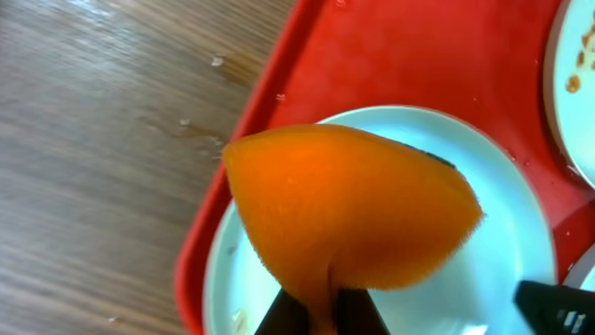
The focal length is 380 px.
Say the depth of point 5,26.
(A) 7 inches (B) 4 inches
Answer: A
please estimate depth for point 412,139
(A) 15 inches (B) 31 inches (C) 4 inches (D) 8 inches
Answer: D
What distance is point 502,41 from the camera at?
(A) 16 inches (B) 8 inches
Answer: B
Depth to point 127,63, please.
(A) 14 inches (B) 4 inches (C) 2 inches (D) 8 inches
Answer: D
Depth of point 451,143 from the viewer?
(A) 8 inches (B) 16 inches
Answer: A
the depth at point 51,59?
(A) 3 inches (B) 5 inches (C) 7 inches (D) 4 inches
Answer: C
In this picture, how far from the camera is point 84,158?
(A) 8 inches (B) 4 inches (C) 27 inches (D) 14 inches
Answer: A
